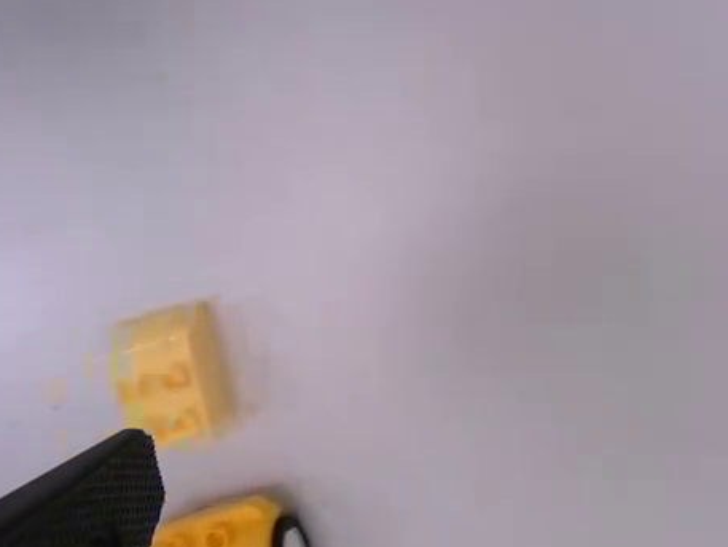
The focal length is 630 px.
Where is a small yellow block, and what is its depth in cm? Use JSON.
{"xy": [168, 369], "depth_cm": 22.0}
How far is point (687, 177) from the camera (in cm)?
22.2
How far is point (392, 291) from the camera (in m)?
0.23
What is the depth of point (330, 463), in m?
0.24
